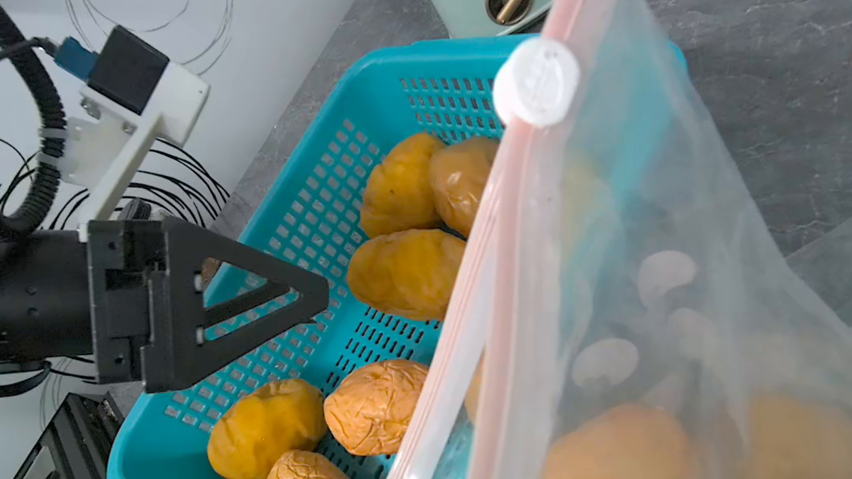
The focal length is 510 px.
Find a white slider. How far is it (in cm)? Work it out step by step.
Pixel: (538, 82)
Endpoints: (494, 83), (578, 83)
Span in the image = 578 − 494 = 84 px
True span ≈ 1.6 cm
Distance = focal length × true span / span in the image = 510 × 1.6 / 84 = 9.7 cm
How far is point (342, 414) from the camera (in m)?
0.31
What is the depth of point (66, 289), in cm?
21.9
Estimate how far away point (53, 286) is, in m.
0.22
